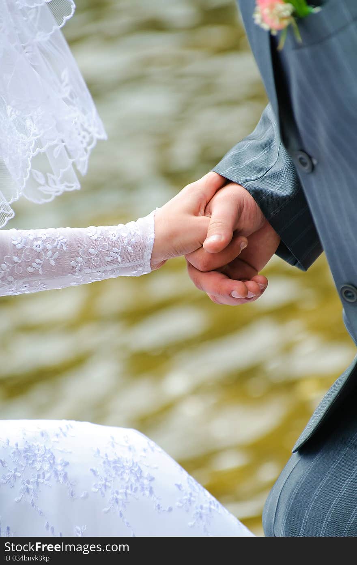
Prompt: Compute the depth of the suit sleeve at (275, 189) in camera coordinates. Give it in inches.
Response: 36.2

